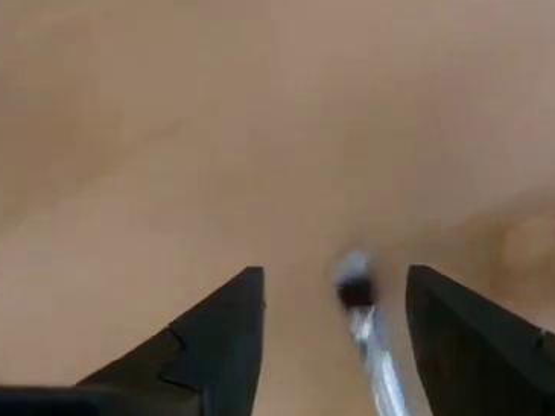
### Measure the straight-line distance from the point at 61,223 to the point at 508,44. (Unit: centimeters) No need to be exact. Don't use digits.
Twelve centimetres.

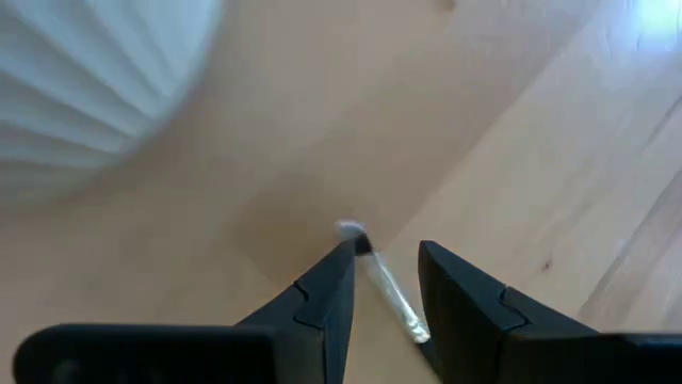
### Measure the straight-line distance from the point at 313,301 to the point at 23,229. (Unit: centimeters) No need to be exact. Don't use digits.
Nine centimetres.

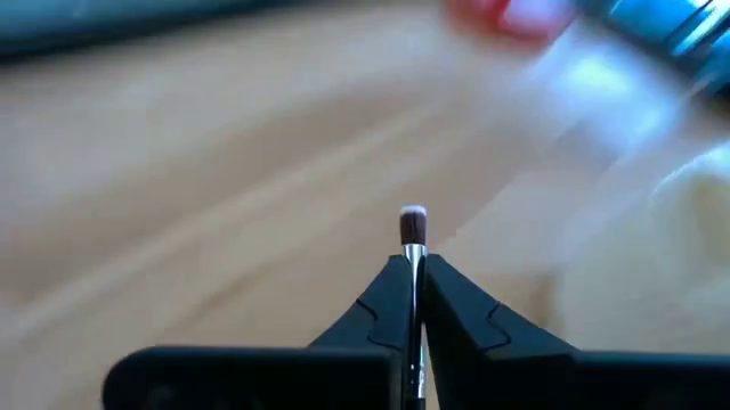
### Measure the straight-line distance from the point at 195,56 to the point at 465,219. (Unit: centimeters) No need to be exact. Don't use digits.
Twenty-two centimetres.

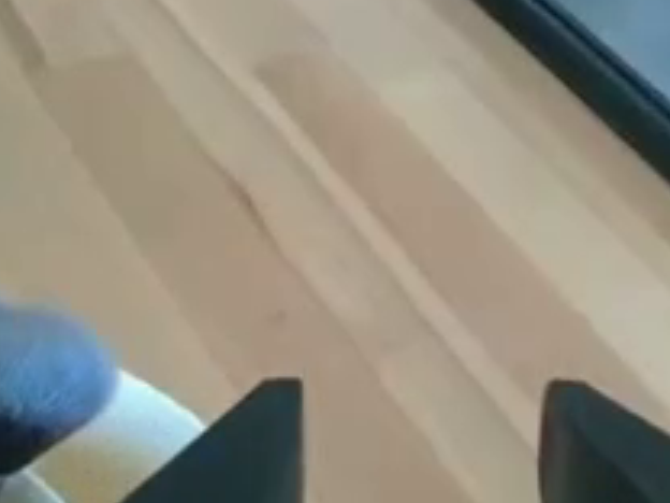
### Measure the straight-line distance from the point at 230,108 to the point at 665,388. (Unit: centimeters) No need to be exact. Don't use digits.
Twenty-one centimetres.

